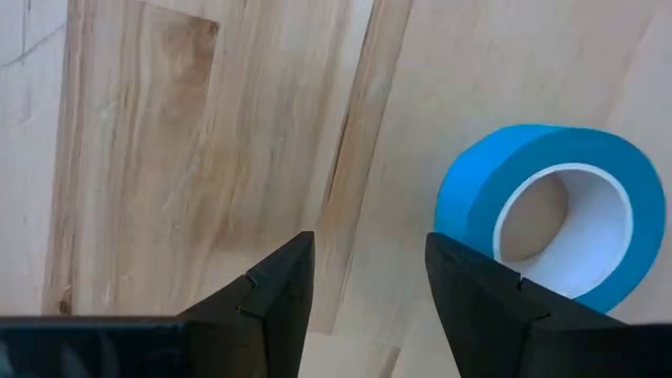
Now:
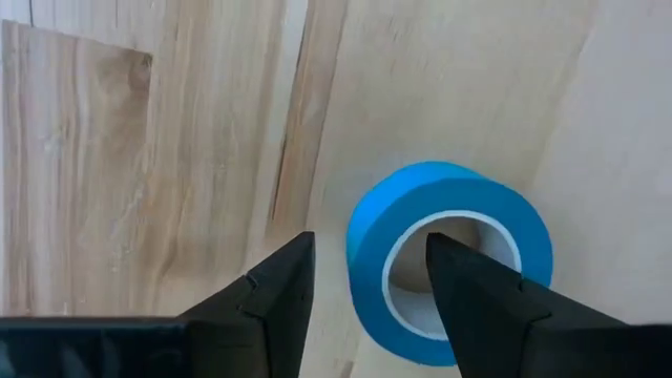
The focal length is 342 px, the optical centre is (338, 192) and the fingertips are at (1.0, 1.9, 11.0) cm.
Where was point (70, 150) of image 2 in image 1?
[127, 117]
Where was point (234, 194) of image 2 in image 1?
[291, 169]
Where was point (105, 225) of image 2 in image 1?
[156, 197]
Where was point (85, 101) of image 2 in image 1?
[147, 67]
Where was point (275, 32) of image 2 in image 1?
[344, 5]
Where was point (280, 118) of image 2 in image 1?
[344, 91]
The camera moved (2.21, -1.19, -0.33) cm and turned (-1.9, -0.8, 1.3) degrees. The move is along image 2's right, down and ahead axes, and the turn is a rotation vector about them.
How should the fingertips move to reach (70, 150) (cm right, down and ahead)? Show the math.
Match in image 1: (127, 117)
Lens distortion: small
Corrected for the turn = (127, 117) rotated by (1.9, 0.8, -1.3) degrees = (130, 110)
Parallax in x = 130 - 70 = 60 px
Pixels from centre = 130 - 338 = -208 px
Depth = (focal length * move right - pixels from centre * move ahead) / parallax = (342 * 2.21 - (-208) * (-0.33)) / 60 = (755.82 - 68.64) / 60 = 687.18 / 60 = 11.5 cm
Right of the camera ≈ -9.2 cm
Down from the camera ≈ -1.4 cm
From the fingertips = (right, down, depth) - fingertips = (-9.2, -1.4, 11.5) - (1.0, 1.9, 11.0) = (-10.2, -3.3, 0.5) cm
Between the fingers? no
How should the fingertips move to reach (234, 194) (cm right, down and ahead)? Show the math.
Match in image 1: (291, 169)
Lens distortion: small
Corrected for the turn = (291, 169) rotated by (1.9, 0.8, -1.3) degrees = (295, 159)
Parallax in x = 295 - 234 = 61 px
Pixels from centre = 295 - 338 = -43 px
Depth = (focal length * move right - pixels from centre * move ahead) / parallax = (342 * 2.21 - (-43) * (-0.33)) / 61 = (755.82 - 14.19) / 61 = 741.63 / 61 = 12.2 cm
Right of the camera = (x - centre x) * depth / focal length = (234 - 338) * 12.2 / 342 = -3.7 cm
Down from the camera = (y - centre y) * depth / focal length = (194 - 192) * 12.2 / 342 = 0.1 cm
From the fingertips = (right, down, depth) - fingertips = (-3.7, 0.1, 12.2) - (1.0, 1.9, 11.0) = (-4.7, -1.8, 1.2) cm
Between the fingers? no
